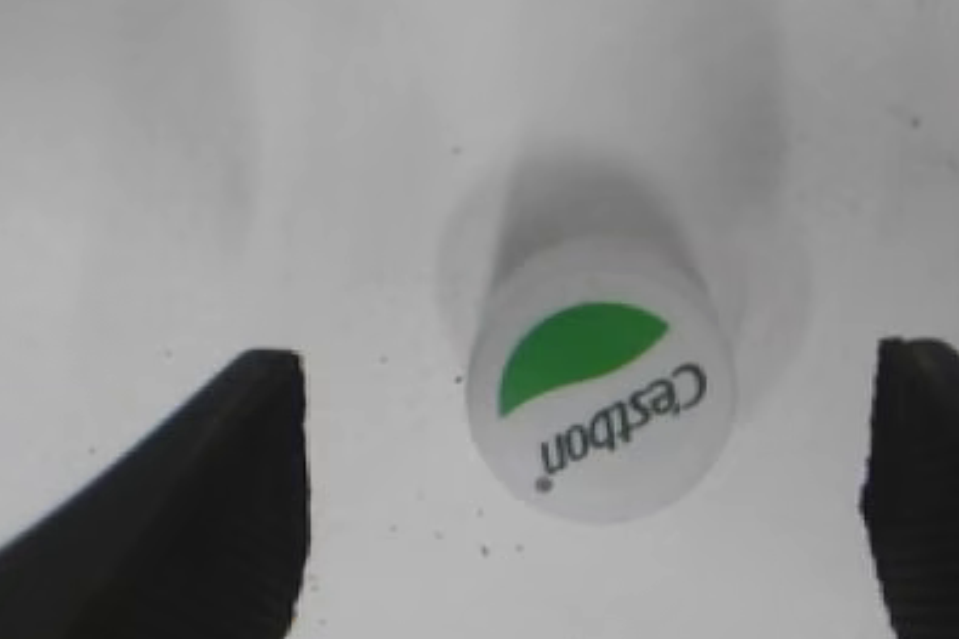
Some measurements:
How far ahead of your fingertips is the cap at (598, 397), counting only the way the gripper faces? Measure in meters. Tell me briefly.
The along-axis distance from the fingertips to the cap at (598, 397) works out to 0.009 m.
